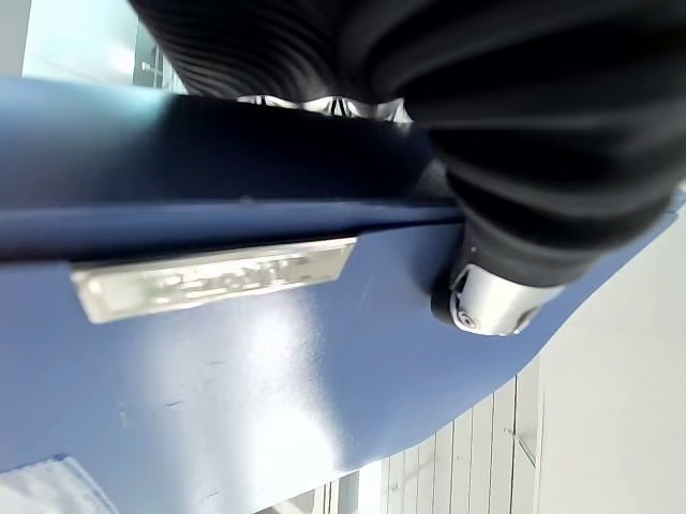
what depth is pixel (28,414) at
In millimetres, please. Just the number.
61
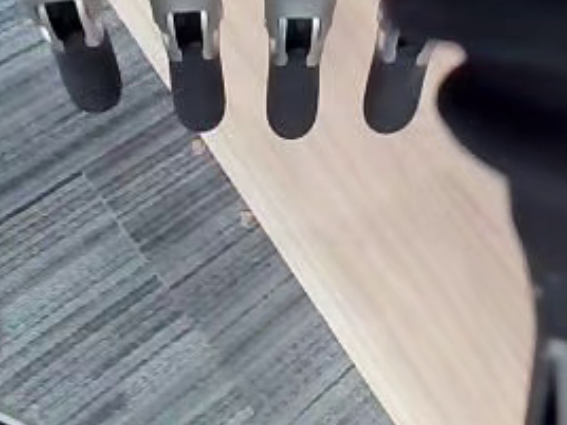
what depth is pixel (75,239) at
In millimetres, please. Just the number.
591
